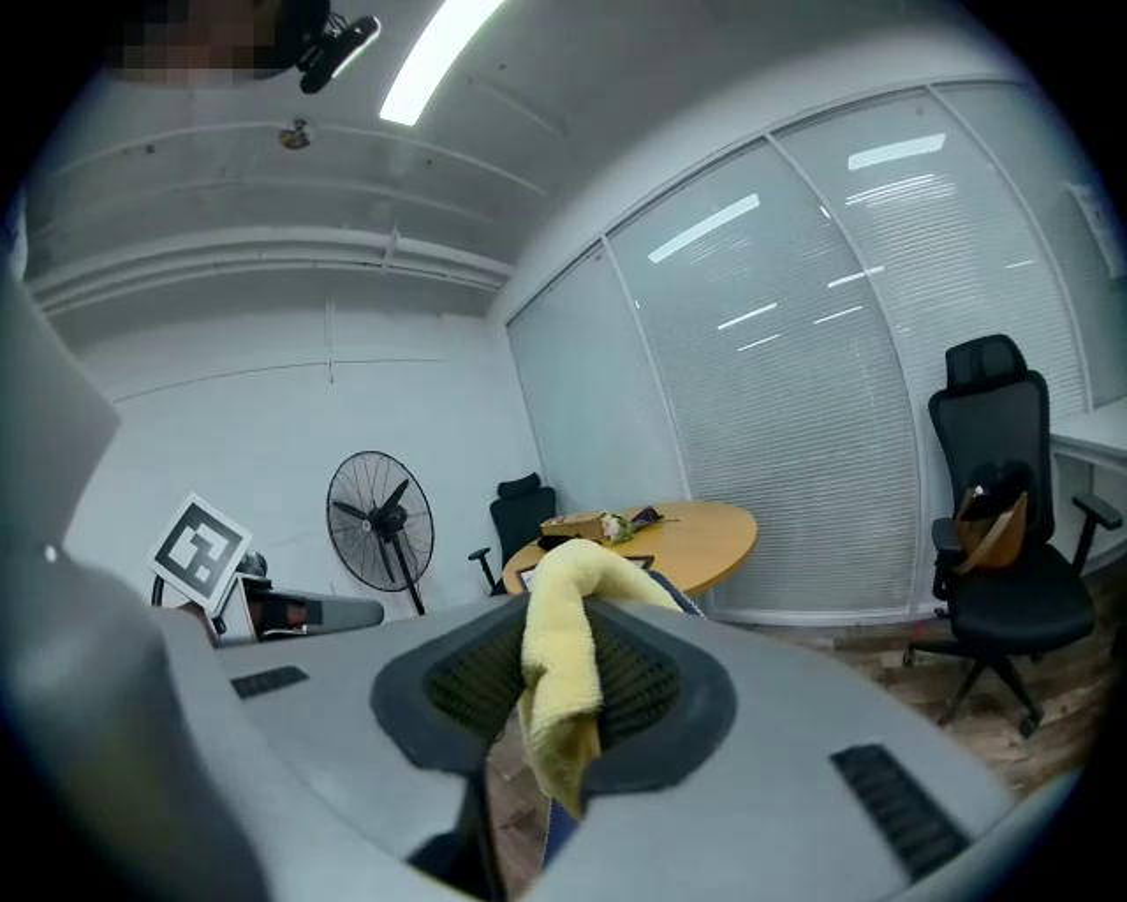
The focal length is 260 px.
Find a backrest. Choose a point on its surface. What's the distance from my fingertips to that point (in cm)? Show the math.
Where the fingertips would meet: at (547, 584), depth ≈ 10.7 cm
Backrest: at (525, 502), depth ≈ 191.2 cm
Ahead = object depth - fingertip depth = 191.2 - 10.7 = 180.5 cm
Right of the fingertips ≈ -27.5 cm
Down from the fingertips ≈ 26.3 cm
Straight-line distance = √(ahead² + right² + down²) = √(180.5² + (-27.5)² + 26.3²) = 184.5 cm
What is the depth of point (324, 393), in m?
1.307
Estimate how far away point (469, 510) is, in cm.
180.5
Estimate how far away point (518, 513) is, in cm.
187.6
